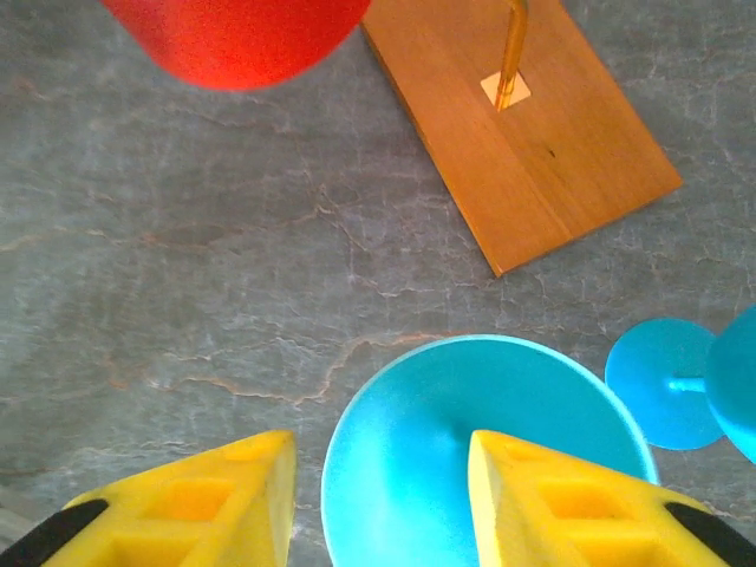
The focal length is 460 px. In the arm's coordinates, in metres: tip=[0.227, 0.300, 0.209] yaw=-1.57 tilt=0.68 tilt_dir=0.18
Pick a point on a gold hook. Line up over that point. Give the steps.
Gold hook: pixel (517, 20)
Going straight down, the gripper lands at: (406, 430)
Offset right in the image ≈ 0.053 m
Offset up in the image ≈ 0.192 m
Image right, in the arm's axes = (cos(yaw), sin(yaw)) = (cos(-1.57), sin(-1.57)) = (0.001, -1.000)
Image up, in the arm's axes = (-sin(yaw), cos(yaw)) = (1.000, 0.001)
Move = offset right * image right + offset up * image up = 0.053 * (0.001, -1.000) + 0.192 * (1.000, 0.001) = (0.192, -0.053) m
New position = tip + move = (0.227, 0.300) + (0.192, -0.053) = (0.419, 0.247) m
Distance to move = sqrt(0.192^2 + (-0.053)^2) = 0.199 m
Lined up to begin with (within 0.02 m)? 0.199 >= 0.02, so no
